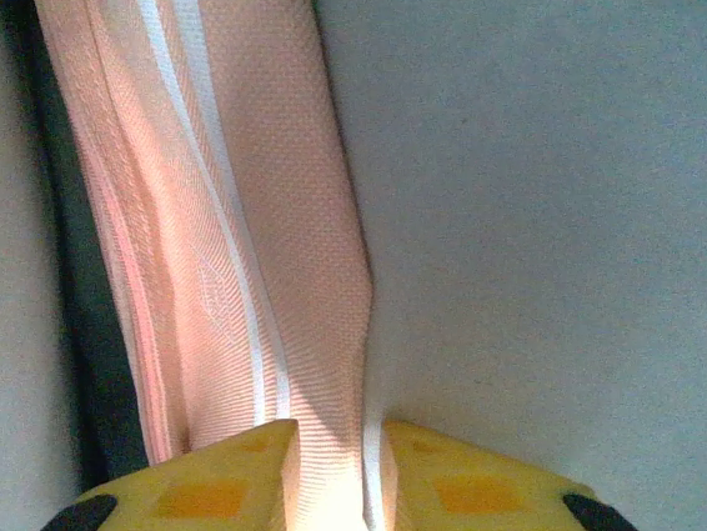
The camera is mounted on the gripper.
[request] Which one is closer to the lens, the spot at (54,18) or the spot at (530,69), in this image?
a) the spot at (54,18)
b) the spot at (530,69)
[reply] b) the spot at (530,69)
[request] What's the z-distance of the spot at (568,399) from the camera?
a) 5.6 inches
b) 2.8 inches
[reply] b) 2.8 inches
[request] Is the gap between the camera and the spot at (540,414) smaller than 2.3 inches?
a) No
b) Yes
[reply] a) No
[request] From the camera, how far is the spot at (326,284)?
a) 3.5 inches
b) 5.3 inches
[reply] a) 3.5 inches
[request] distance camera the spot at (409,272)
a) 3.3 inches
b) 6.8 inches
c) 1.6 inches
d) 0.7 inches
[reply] a) 3.3 inches
